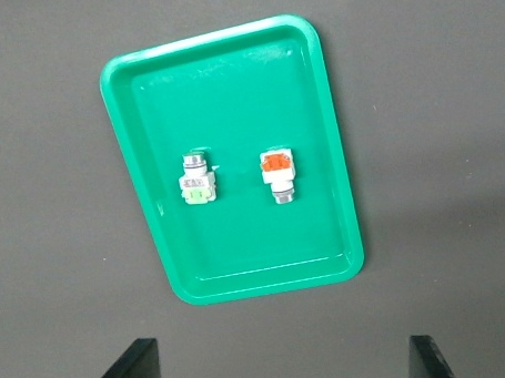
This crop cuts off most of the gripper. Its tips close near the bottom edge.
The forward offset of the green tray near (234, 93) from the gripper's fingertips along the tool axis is 37 cm.
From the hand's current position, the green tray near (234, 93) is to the left.
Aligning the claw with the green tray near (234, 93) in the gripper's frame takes 9 cm to the left and 16 cm up.
